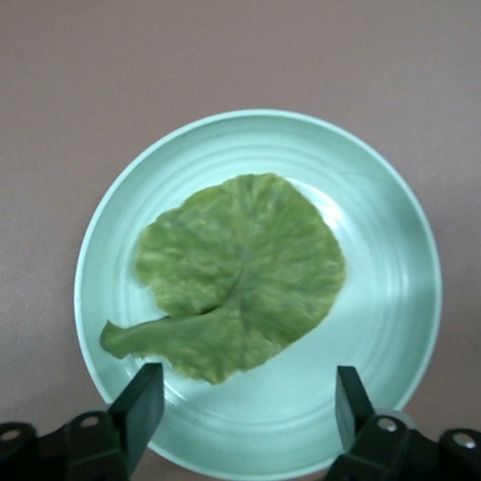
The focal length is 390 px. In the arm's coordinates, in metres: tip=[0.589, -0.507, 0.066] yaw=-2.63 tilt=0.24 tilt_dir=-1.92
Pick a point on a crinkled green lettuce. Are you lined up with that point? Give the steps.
Crinkled green lettuce: at (241, 265)
Spot straight below the gripper: (239, 366)
Gap right in the picture ≈ 0.002 m
Gap up in the picture ≈ 0.055 m
Picture right, in the arm's axes = (cos(yaw), sin(yaw)) = (cos(-2.63), sin(-2.63)) = (-0.872, -0.490)
Picture up, in the arm's axes = (-sin(yaw), cos(yaw)) = (0.490, -0.872)
Move = gap right · picture right + gap up · picture up = 0.002 · (-0.872, -0.490) + 0.055 · (0.490, -0.872) = (0.025, -0.049) m
Target = tip + move = (0.589, -0.507) + (0.025, -0.049) = (0.614, -0.556) m
Length of the move = √(0.025² + (-0.049)²) = 0.055 m
Lined up (within 0.02 m)? 0.055 ≥ 0.02, so no
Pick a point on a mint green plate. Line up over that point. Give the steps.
Mint green plate: at (263, 425)
Spot straight below the gripper: (239, 366)
Gap right in the picture ≈ 0.014 m
Gap up in the picture ≈ -0.035 m
Picture right, in the arm's axes = (cos(yaw), sin(yaw)) = (cos(-2.63), sin(-2.63)) = (-0.872, -0.490)
Picture up, in the arm's axes = (-sin(yaw), cos(yaw)) = (0.490, -0.872)
Move = gap right · picture right + gap up · picture up = 0.014 · (-0.872, -0.490) + (-0.035) · (0.490, -0.872) = (-0.029, 0.024) m
Target = tip + move = (0.589, -0.507) + (-0.029, 0.024) = (0.560, -0.483) m
Length of the move = √((-0.029)² + 0.024²) = 0.038 m
Lined up to begin with (within 0.02 m)? 0.038 ≥ 0.02, so no
